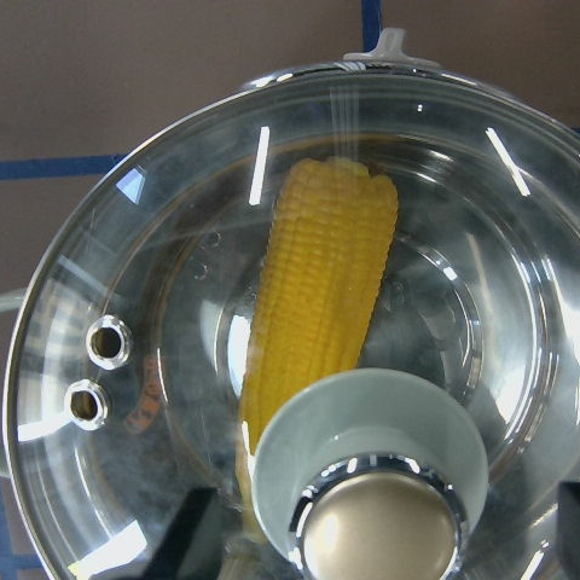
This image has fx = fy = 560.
To line up with the lid at pixel (537, 295), the gripper must shift right.
The up/down offset of the lid at pixel (537, 295) from the tool axis, in the gripper's frame, is 48 mm up.
